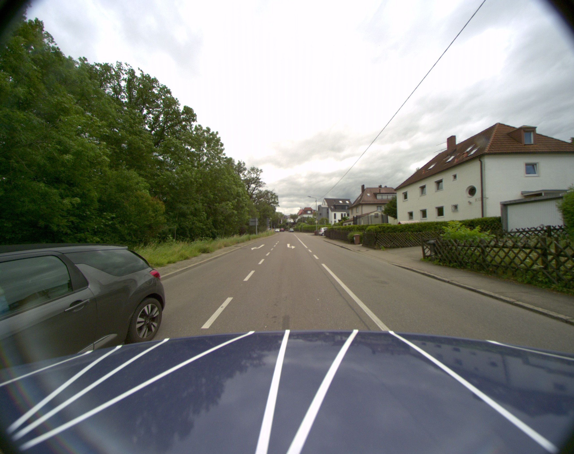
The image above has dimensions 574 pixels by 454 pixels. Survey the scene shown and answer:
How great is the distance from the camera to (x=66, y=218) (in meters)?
9.85

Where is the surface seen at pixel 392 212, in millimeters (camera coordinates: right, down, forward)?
(17341, -2872, 33601)

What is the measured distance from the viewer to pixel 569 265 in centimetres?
419

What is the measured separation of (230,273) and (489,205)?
2063cm

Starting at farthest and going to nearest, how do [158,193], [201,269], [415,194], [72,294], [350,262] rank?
[415,194] → [158,193] → [350,262] → [201,269] → [72,294]

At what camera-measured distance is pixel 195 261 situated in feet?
34.8

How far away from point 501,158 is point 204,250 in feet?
78.6

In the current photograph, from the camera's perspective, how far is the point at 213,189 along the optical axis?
2476cm

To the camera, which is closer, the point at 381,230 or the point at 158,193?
the point at 381,230

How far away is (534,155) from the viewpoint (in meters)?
16.3

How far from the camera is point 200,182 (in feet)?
65.6

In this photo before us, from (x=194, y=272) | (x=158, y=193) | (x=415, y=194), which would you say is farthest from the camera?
(x=415, y=194)

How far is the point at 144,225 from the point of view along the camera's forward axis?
1333 cm

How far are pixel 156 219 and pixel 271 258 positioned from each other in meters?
9.01

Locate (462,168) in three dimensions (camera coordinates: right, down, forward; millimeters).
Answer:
(16060, -5583, 18602)

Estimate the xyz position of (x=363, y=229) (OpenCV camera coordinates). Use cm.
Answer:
(734, -1, 1951)

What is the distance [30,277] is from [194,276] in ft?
20.3

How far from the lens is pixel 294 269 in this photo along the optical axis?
8.20 metres

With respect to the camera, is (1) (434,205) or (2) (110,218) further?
(1) (434,205)

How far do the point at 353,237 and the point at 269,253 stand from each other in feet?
27.5

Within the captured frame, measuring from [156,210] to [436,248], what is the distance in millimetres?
16404

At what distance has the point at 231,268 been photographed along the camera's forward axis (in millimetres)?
8910

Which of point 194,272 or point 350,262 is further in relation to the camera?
point 350,262
